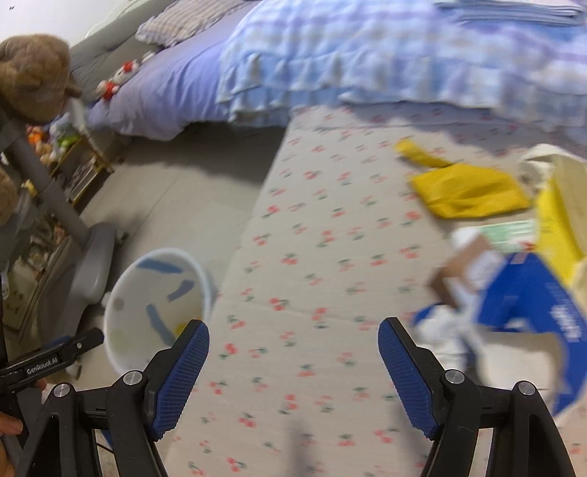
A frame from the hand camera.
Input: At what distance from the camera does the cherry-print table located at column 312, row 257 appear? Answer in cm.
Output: It's about 25.7 centimetres away.
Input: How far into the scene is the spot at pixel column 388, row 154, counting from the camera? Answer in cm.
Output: Approximately 29.3 centimetres.
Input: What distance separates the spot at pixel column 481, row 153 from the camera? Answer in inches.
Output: I'd say 9.8 inches.
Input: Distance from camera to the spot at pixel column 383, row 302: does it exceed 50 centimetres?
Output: no
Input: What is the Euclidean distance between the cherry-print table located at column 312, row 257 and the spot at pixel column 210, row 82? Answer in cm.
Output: About 57.5 centimetres, straight-line.
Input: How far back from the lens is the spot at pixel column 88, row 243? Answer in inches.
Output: I'd say 30.7 inches.
